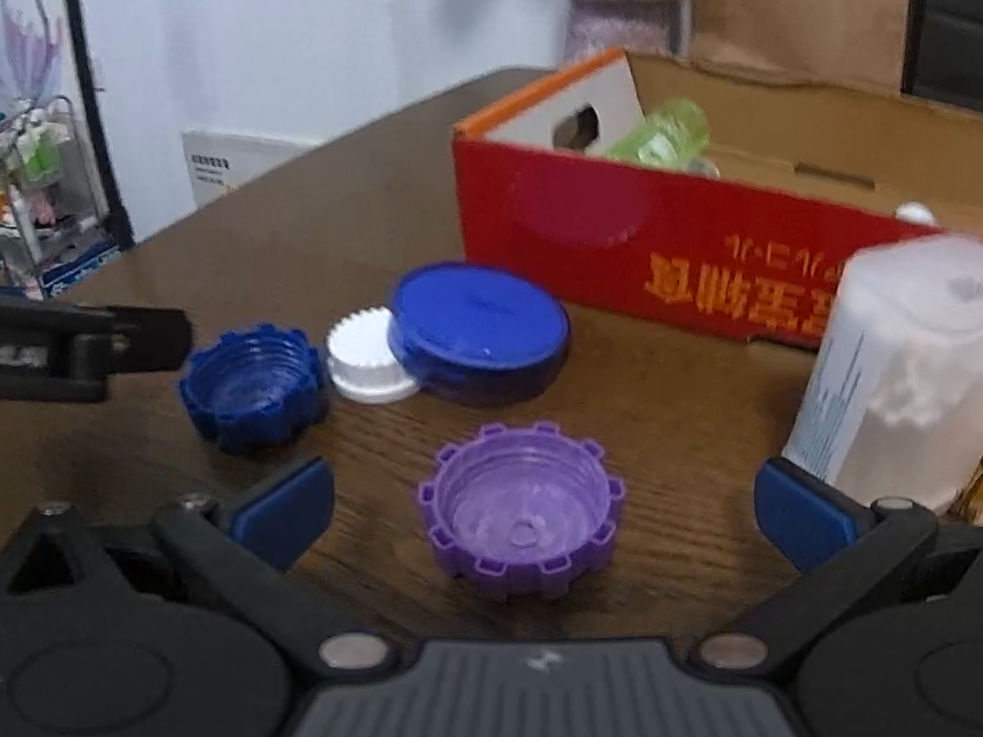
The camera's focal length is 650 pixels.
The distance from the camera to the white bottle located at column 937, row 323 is 13.0cm.
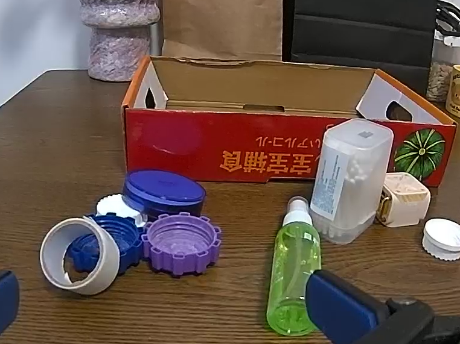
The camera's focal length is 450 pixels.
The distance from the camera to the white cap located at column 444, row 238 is 29.8cm.
